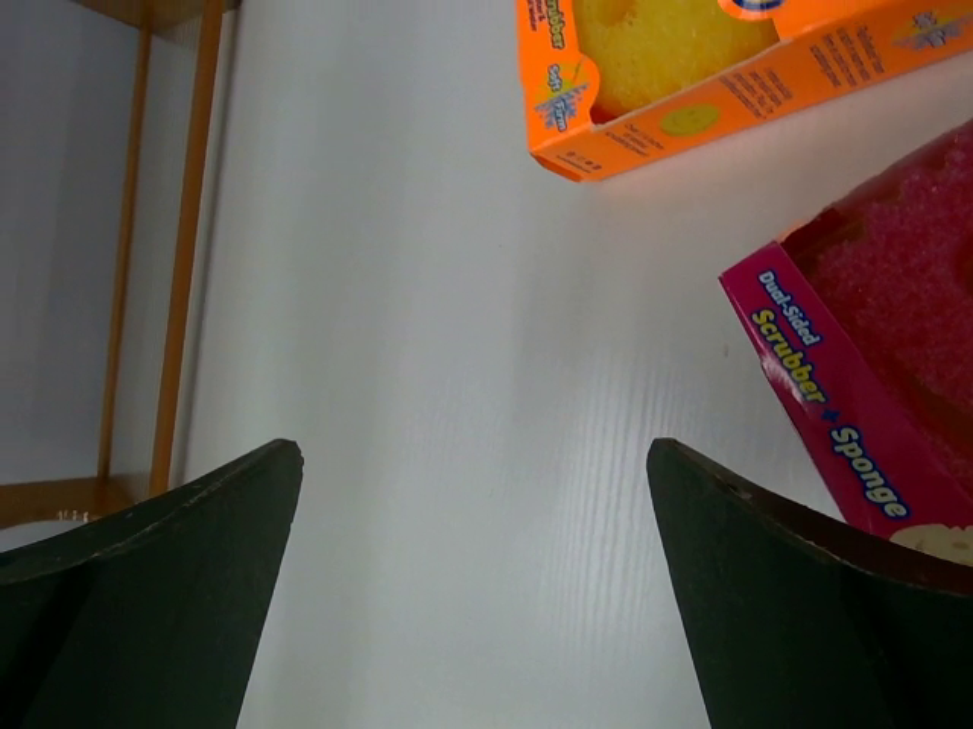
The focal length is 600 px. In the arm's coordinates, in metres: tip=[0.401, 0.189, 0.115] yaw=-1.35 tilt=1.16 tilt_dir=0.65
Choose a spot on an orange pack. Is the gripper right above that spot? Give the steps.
Orange pack: pixel (839, 46)
Going straight down, the gripper lands at: (657, 446)
Error right in the image ≈ 0.074 m
Error up in the image ≈ 0.106 m
Image right, in the arm's axes = (cos(yaw), sin(yaw)) = (cos(-1.35), sin(-1.35)) = (0.219, -0.976)
Image up, in the arm's axes = (-sin(yaw), cos(yaw)) = (0.976, 0.219)
Move = error right × image right + error up × image up = 0.074 × (0.219, -0.976) + 0.106 × (0.976, 0.219) = (0.120, -0.049) m
Goal = tip + move = (0.401, 0.189) + (0.120, -0.049) = (0.521, 0.140) m
Length of the move = √(0.120² + (-0.049)²) = 0.130 m
Lined up (within 0.02 m)? 0.130 ≥ 0.02, so no
